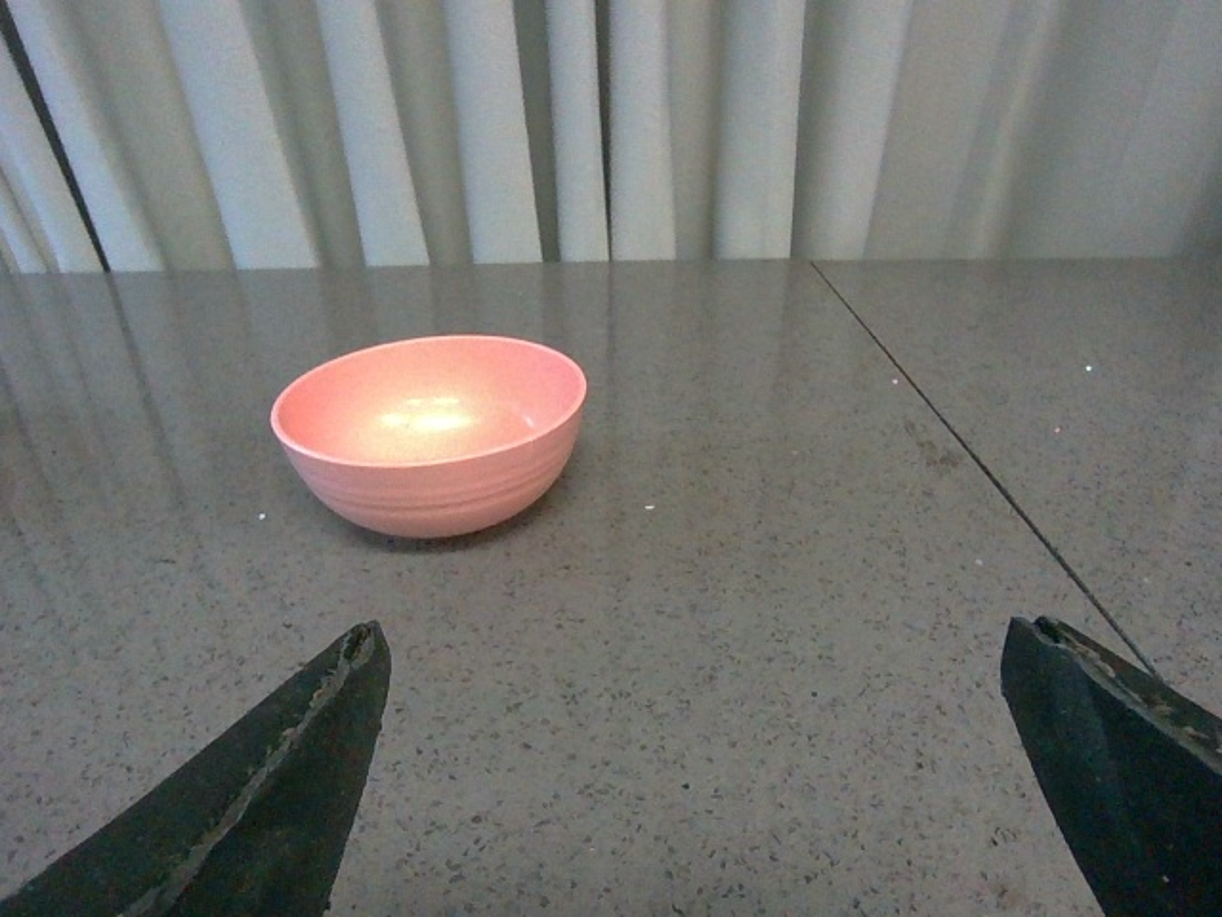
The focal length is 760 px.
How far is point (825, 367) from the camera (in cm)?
49.2
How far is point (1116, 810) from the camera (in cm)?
8.0
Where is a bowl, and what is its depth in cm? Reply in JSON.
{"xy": [426, 438], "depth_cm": 39.1}
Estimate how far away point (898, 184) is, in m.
0.710
